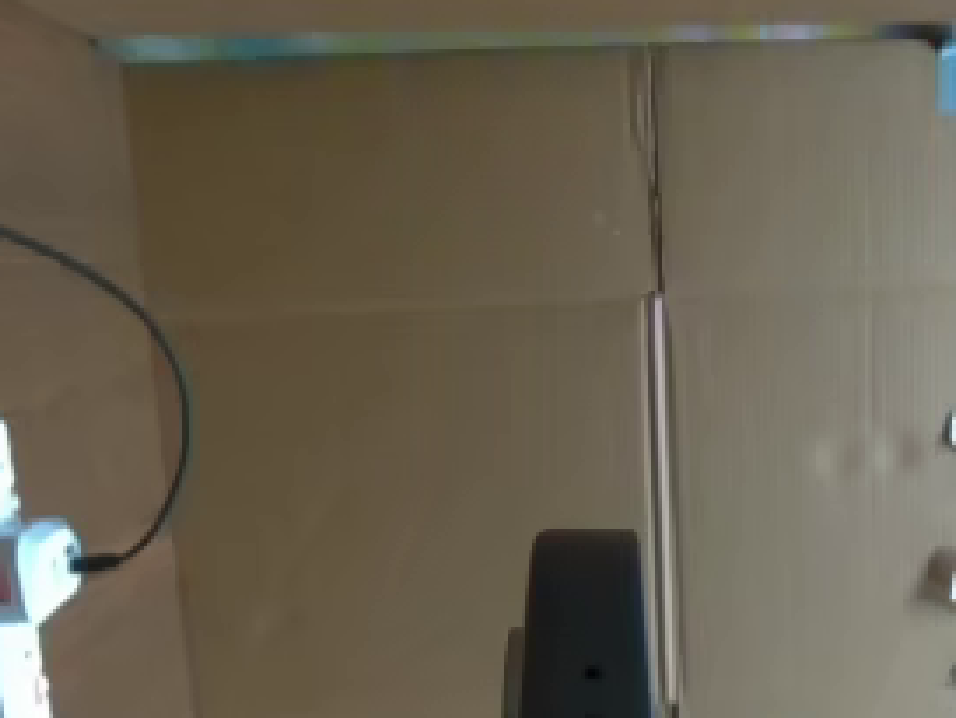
the plain tan board located at [418, 180] camera depth: 0.96 meters
the plain tan board located at [418, 180] length estimate: 0.42 meters
the plain tan board located at [418, 180] - width: 0.20 meters
the white adapter located at [5, 562] depth: 0.58 meters
